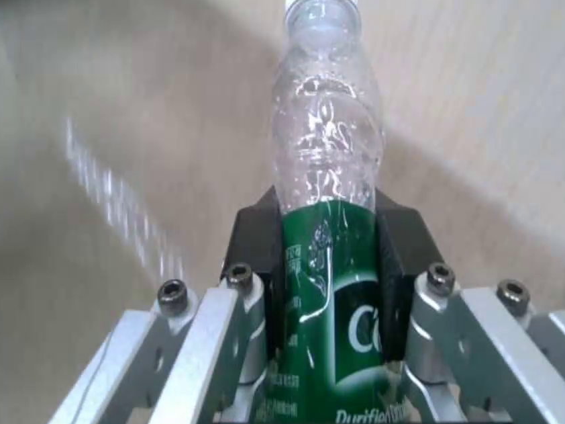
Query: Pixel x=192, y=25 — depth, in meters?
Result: ~0.772 m
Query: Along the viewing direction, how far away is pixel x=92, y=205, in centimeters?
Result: ~46.7 cm
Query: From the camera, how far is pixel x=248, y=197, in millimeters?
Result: ~513 mm
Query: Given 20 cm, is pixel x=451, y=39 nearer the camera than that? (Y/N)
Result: N
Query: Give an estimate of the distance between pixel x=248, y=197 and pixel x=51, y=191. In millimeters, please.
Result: ~278 mm
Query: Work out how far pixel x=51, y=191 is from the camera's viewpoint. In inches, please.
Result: ~18.5 in
